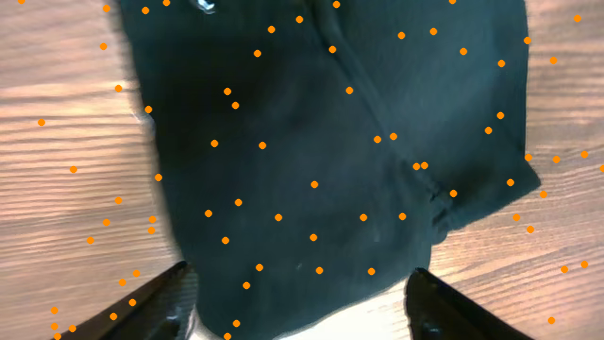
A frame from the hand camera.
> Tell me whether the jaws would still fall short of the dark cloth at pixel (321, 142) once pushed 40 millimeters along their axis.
Yes
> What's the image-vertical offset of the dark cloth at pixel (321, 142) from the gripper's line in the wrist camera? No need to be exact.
6 millimeters up.
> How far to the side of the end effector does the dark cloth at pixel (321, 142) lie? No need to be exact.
I'd say 12 millimeters right.
